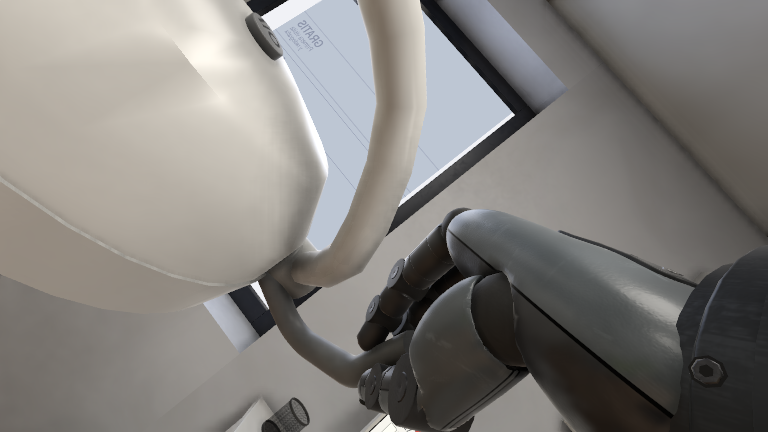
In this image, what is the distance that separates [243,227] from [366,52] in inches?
58.45

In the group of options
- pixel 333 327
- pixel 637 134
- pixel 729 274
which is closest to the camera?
pixel 729 274

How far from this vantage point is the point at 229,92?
0.127 m

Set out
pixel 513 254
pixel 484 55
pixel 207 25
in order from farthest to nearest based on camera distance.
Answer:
pixel 484 55 > pixel 207 25 > pixel 513 254

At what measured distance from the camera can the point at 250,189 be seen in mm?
142

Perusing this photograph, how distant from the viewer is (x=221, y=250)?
5.91 inches

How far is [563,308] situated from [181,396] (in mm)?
1194

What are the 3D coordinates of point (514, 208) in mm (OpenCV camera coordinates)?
(459, -26, 1106)

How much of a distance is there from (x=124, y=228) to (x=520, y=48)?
1469mm

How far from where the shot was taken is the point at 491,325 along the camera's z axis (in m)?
0.079

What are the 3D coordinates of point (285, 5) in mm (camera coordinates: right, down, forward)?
(-451, -963, 1439)

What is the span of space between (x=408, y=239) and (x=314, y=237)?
1.390 ft

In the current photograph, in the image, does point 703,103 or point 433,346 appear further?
point 703,103

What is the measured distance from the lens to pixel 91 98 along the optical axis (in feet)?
0.343

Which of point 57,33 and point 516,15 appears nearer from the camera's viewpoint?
point 57,33

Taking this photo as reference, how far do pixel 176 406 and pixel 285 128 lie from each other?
1.131 m

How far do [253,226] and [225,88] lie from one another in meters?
0.062

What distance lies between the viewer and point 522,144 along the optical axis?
1.149 m

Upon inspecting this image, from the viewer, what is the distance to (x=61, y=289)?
0.466 ft

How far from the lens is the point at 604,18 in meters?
1.135

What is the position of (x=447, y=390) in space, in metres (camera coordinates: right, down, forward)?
(0.018, 0.049, 0.088)

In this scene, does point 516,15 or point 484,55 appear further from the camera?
point 484,55

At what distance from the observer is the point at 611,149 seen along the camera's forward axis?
117.3cm
